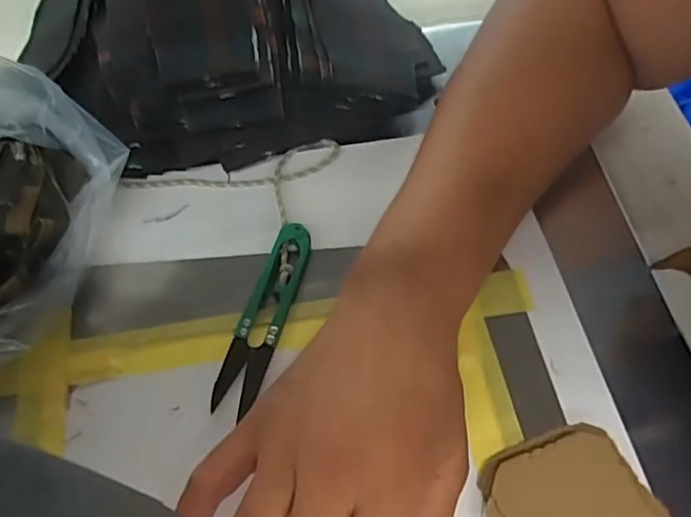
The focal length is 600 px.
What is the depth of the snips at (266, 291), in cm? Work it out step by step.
Edge pixels: (289, 223), (211, 413)
True span ~ 10.3 cm
Span in pixels = sqrt((289 - 211)**2 + (413 - 223)**2) = 205 px
Distance = focal length * true span / span in pixels = 600 * 10.3 / 205 = 30.1 cm
